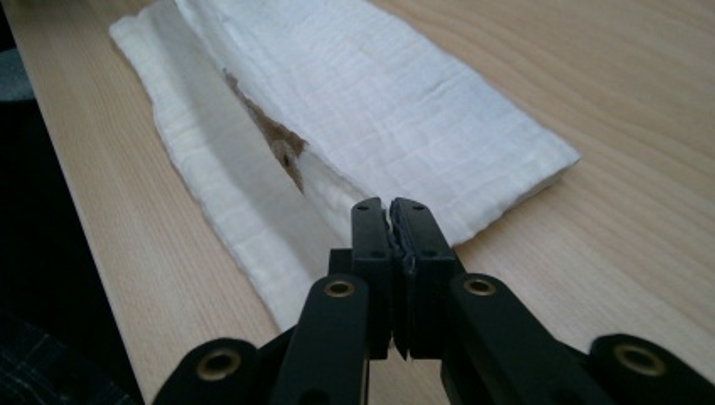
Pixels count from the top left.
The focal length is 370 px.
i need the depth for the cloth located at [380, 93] 0.200 metres
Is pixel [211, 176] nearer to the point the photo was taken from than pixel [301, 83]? yes
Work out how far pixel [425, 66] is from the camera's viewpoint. 0.205 metres
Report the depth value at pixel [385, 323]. 0.076 metres
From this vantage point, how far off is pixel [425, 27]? 0.228 metres
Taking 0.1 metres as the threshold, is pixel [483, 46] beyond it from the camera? yes
